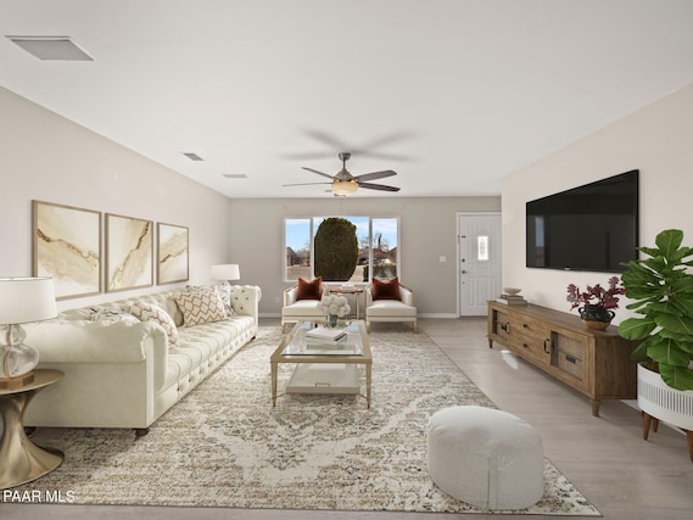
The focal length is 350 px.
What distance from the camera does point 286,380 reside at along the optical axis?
3518mm

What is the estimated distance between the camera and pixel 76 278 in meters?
3.22

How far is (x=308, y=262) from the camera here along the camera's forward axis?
7309mm

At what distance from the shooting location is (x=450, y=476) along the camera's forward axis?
6.13ft

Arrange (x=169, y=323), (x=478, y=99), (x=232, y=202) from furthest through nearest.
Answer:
(x=232, y=202), (x=169, y=323), (x=478, y=99)

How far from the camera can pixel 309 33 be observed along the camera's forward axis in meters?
1.96

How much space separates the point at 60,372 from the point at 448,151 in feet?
13.7

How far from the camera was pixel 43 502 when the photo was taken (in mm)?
1836

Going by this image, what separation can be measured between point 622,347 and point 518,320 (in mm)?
1317

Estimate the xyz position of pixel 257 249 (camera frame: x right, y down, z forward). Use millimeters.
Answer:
(-1869, -230, 7233)

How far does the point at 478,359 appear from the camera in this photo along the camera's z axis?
431 centimetres

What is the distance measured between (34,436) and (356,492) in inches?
92.9

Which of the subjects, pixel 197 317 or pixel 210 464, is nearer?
pixel 210 464

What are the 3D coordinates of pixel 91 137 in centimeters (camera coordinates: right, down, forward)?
(-253, -122, 340)

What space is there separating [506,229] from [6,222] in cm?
568

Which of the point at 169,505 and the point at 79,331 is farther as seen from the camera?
the point at 79,331

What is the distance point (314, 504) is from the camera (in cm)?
182

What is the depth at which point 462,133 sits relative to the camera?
3.55m

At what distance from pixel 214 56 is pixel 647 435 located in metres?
3.89

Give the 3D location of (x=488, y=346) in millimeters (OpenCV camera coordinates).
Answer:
(2008, 1219, 4886)

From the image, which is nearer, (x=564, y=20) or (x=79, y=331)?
(x=564, y=20)

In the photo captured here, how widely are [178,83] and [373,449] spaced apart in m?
2.91

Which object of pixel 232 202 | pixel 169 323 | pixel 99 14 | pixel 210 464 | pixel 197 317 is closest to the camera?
pixel 99 14
